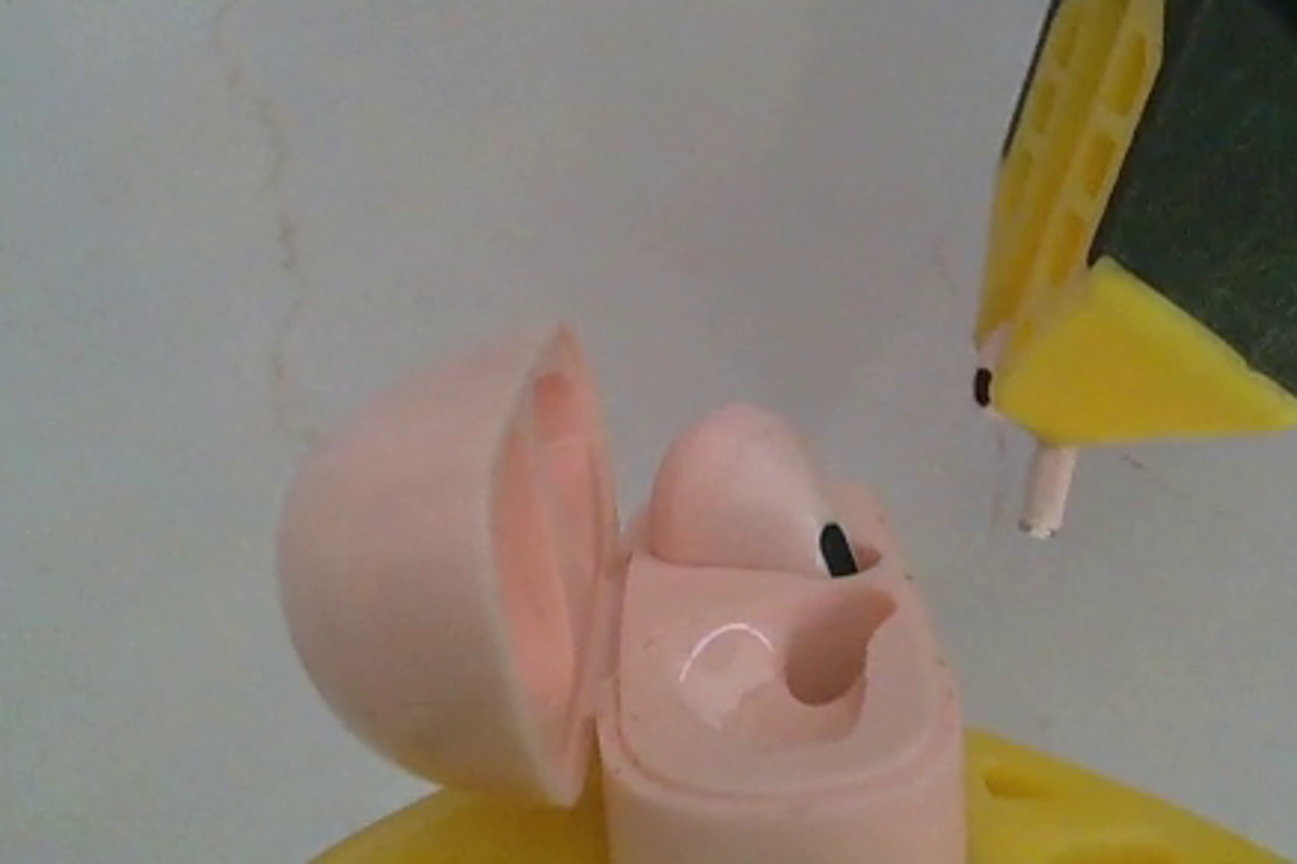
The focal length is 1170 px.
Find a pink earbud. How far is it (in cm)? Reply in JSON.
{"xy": [737, 500], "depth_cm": 8.0}
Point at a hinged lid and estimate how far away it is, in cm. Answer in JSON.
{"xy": [449, 529], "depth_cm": 6.0}
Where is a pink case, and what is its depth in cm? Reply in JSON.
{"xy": [482, 624], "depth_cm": 5.9}
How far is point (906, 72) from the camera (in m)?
0.37
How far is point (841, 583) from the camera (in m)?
0.08
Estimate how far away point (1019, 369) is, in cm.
15.9
